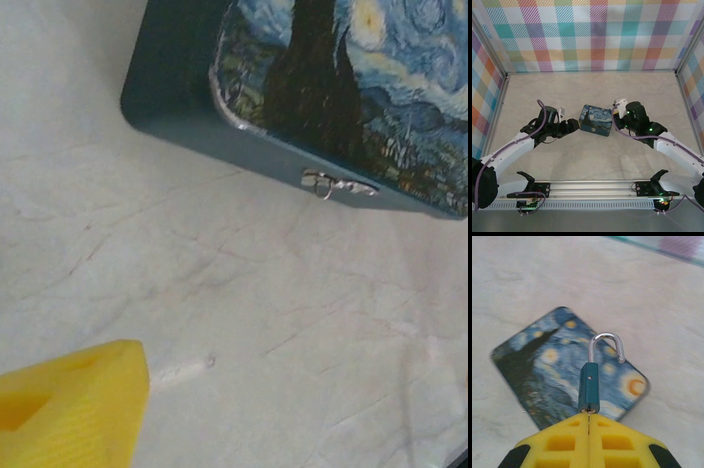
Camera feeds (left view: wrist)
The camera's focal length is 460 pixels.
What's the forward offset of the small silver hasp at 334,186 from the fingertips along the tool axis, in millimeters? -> Around 117 mm forward.
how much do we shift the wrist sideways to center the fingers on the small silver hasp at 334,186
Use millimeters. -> Something like 13 mm right.
